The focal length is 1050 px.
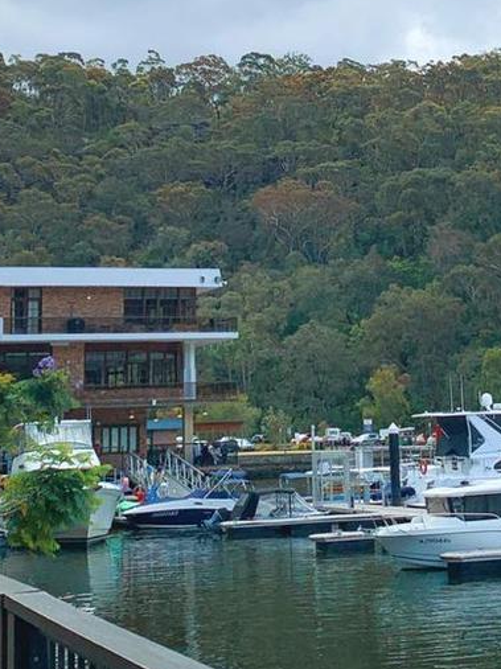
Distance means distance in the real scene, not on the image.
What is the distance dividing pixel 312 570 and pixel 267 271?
1864 inches

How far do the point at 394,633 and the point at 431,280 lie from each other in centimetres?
5114

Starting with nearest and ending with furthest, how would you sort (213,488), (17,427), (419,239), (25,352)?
(17,427) < (213,488) < (25,352) < (419,239)

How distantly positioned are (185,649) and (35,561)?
40.8ft

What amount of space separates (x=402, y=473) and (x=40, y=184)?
46909 millimetres

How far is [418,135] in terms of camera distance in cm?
7666

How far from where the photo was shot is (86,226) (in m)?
71.3

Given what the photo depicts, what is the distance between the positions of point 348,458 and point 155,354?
1012 cm

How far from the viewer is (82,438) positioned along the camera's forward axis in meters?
33.2

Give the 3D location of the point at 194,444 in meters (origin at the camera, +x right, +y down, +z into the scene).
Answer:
(-2.37, 4.69, 44.44)

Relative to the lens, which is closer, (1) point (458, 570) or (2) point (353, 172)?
(1) point (458, 570)

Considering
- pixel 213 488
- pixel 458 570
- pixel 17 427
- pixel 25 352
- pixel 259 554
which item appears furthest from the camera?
pixel 25 352

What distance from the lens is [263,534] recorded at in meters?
30.6

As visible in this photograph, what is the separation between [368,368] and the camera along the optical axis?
6060cm

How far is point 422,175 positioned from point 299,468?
108ft

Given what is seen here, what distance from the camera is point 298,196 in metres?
73.2

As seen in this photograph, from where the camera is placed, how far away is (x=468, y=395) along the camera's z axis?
190 ft

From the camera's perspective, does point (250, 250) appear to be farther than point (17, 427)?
Yes

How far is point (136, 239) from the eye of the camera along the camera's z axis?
7451 centimetres

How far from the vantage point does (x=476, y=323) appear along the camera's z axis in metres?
61.8

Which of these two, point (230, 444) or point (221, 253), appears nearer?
point (230, 444)

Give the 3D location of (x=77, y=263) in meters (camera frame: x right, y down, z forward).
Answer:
(-11.37, -4.64, 68.23)

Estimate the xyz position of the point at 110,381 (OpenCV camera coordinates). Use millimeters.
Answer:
(-5847, 1956, 43381)
